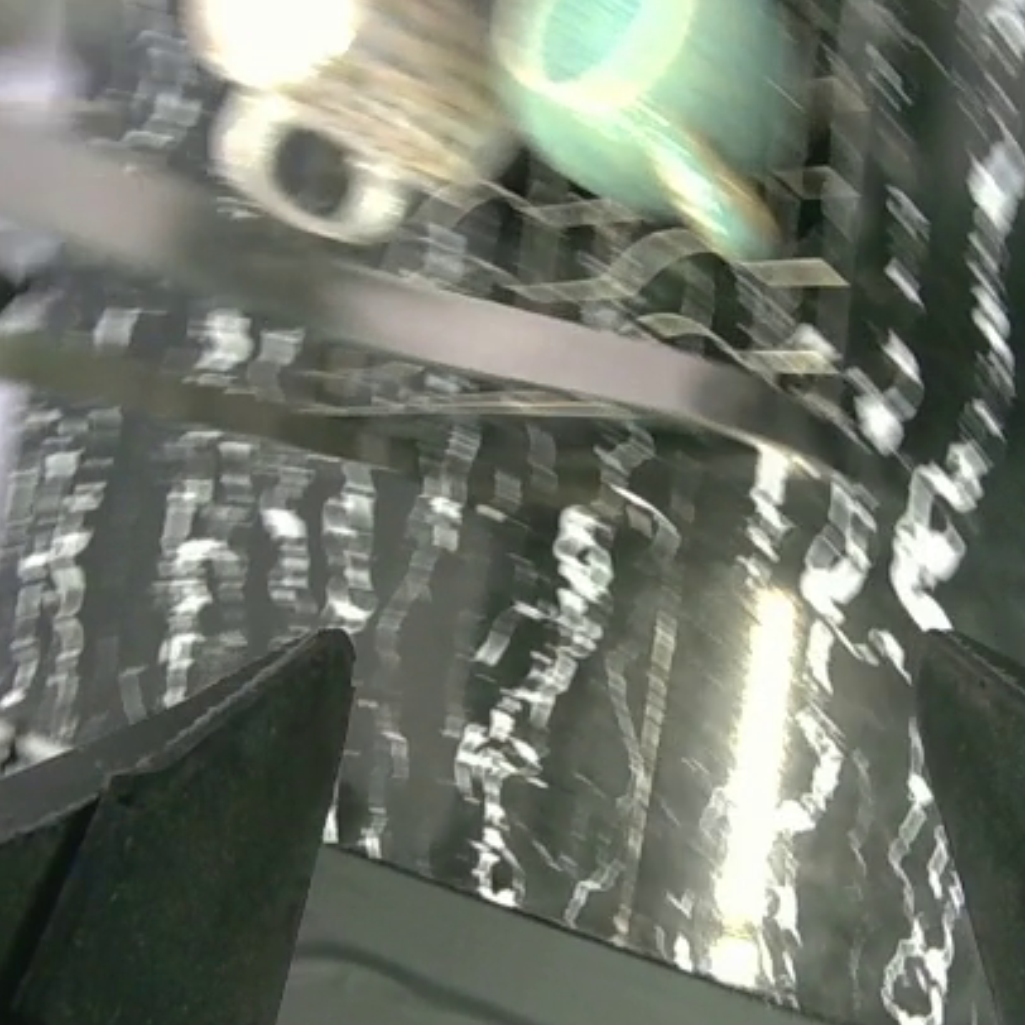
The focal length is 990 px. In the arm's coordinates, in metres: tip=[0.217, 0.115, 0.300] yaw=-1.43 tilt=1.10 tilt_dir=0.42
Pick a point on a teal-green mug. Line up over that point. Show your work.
Teal-green mug: pixel (632, 23)
Where the gripper would land: (985, 671)
Error right in the image ≈ -0.077 m
Error up in the image ≈ 0.223 m
Image right, in the arm's axes = (cos(yaw), sin(yaw)) = (cos(-1.43), sin(-1.43)) = (0.140, -0.990)
Image up, in the arm's axes = (-sin(yaw), cos(yaw)) = (0.990, 0.140)
Move = error right × image right + error up × image up = -0.077 × (0.140, -0.990) + 0.223 × (0.990, 0.140) = (0.210, 0.107) m
Target = tip + move = (0.217, 0.115) + (0.210, 0.107) = (0.427, 0.222) m
Distance to move = √(0.210² + 0.107²) = 0.236 m
Already lined up (within 0.02 m)? 0.236 ≥ 0.02, so no
